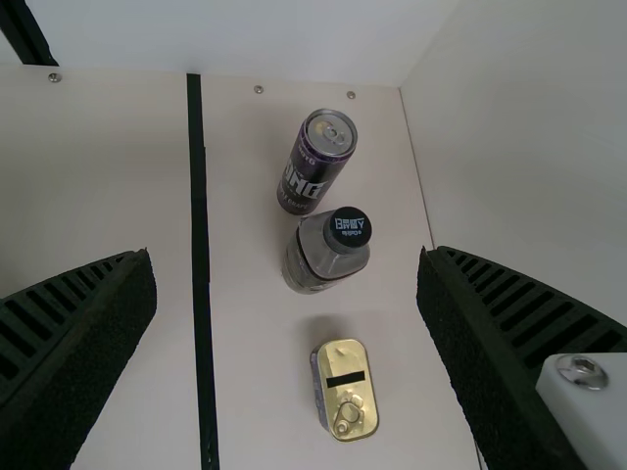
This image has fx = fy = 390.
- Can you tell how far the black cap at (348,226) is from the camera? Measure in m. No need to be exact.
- Roughly 0.33 metres
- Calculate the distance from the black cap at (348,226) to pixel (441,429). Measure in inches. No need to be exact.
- Roughly 12 inches
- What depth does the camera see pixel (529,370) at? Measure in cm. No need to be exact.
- Roughly 7 centimetres
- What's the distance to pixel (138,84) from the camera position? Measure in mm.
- Roughly 501 millimetres
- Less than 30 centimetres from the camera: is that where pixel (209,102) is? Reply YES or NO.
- NO
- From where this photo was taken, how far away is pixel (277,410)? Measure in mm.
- Roughly 421 millimetres
